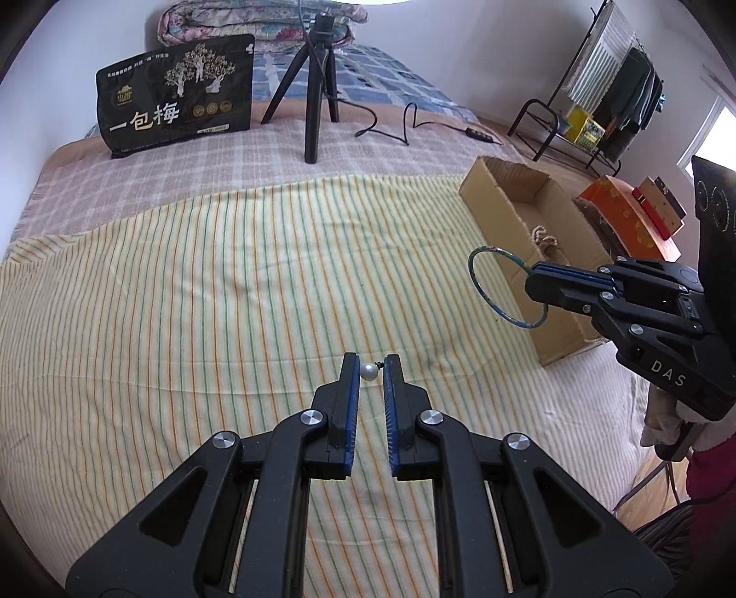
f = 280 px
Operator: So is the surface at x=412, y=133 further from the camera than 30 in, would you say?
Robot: No.
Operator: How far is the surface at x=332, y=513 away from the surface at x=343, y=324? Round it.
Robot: 5 in.
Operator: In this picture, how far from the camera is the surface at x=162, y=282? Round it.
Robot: 7 in.
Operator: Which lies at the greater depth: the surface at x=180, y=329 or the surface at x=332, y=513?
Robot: The surface at x=180, y=329.
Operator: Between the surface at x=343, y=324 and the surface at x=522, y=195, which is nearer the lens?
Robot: The surface at x=343, y=324.
